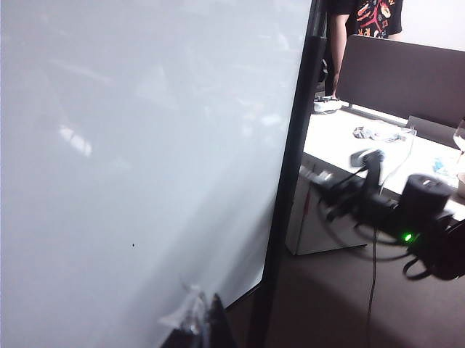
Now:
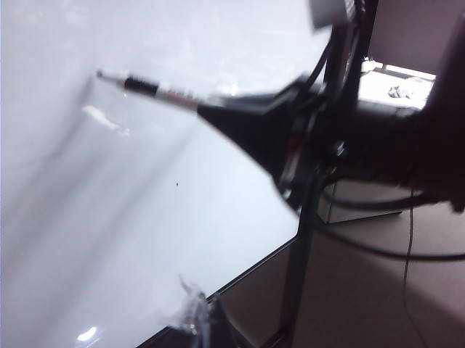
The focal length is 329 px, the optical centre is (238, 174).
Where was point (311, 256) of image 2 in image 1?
[277, 289]
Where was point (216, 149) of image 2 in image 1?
[179, 206]
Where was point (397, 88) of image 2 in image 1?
[361, 128]
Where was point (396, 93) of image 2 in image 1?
[360, 133]
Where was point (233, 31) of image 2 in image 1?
[199, 96]
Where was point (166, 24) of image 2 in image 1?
[129, 92]
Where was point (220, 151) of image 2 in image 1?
[183, 207]
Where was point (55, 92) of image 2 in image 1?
[4, 164]
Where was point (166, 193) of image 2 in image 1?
[122, 253]
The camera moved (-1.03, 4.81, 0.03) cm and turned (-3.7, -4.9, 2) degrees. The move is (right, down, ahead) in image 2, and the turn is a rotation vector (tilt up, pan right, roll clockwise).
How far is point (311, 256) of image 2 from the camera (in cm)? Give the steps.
In image 1: (277, 289)
Lens distortion: small
With the camera's turn undone = (277, 289) rotated by (3.7, 4.9, -2) degrees = (308, 265)
Disparity in y = 265 - 256 = 9 px, too small to triangulate
Estimated depth ≈ 163.0 cm
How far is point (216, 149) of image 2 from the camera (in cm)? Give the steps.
In image 1: (179, 206)
Lens distortion: small
With the camera's turn undone = (179, 206) rotated by (3.7, 4.9, -2) degrees = (209, 186)
Disparity in y = 186 - 149 = 37 px
Pixels from centre = 186 - 174 = 12 px
Depth = (focal length * move down - pixels from centre * move ahead) / disparity = (329 * 4.81 - 12 * 0.03) / 37 = (1582.49 - 0.36) / 37 = 1582.13 / 37 = 42.8 cm
